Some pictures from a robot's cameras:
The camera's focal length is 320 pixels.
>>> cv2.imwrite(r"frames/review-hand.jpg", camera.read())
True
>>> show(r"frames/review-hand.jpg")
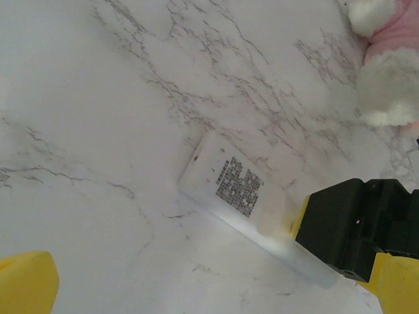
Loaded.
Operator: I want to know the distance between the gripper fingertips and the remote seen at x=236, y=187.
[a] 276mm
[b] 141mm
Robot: [b] 141mm
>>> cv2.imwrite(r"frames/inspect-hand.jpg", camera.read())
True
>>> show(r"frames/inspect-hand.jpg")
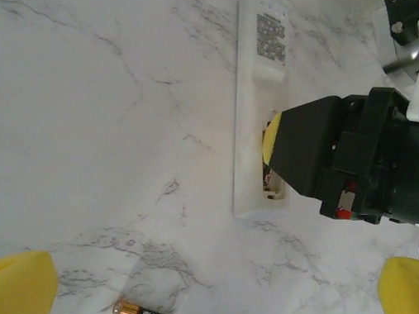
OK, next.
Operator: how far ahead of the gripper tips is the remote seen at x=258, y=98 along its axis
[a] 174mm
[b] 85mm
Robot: [a] 174mm
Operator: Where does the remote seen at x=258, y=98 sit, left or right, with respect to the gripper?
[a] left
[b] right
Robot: [b] right
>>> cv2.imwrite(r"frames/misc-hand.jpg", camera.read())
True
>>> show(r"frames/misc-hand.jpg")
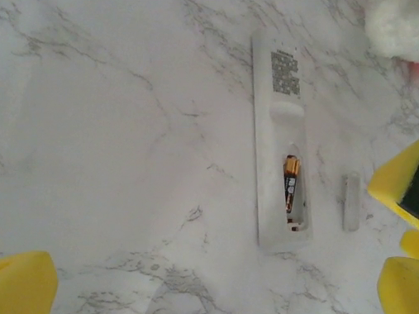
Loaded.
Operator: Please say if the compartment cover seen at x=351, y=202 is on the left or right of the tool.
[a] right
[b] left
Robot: [a] right
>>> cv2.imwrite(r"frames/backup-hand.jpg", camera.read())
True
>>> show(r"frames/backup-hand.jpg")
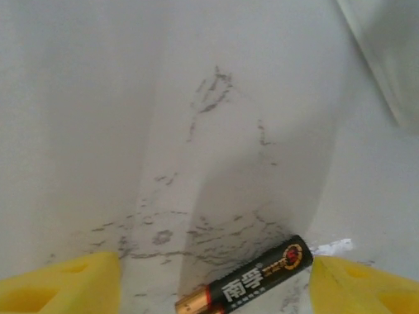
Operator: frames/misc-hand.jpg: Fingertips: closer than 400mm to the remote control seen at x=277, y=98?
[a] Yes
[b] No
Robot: [a] Yes
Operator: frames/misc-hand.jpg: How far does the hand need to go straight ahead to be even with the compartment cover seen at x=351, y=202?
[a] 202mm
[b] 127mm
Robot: [a] 202mm
